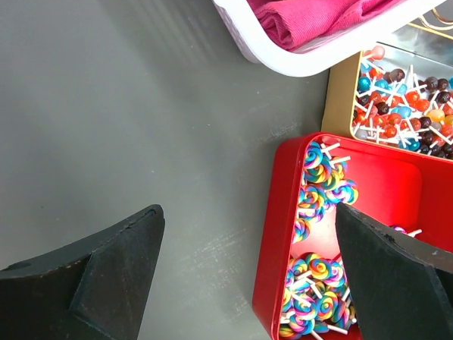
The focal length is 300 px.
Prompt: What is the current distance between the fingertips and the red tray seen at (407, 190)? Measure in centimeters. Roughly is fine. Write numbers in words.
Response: twenty-six centimetres

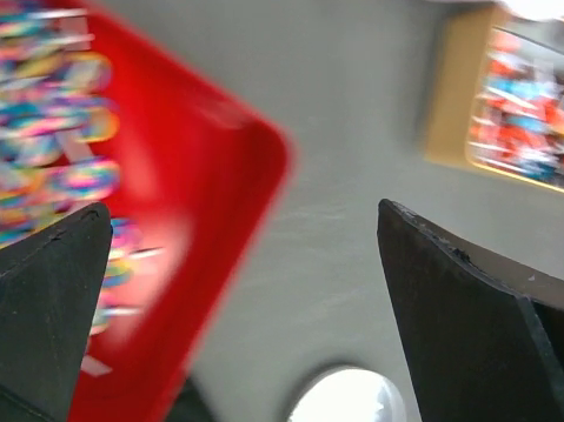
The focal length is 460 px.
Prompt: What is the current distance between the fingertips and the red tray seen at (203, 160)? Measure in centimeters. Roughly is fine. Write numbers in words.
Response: fourteen centimetres

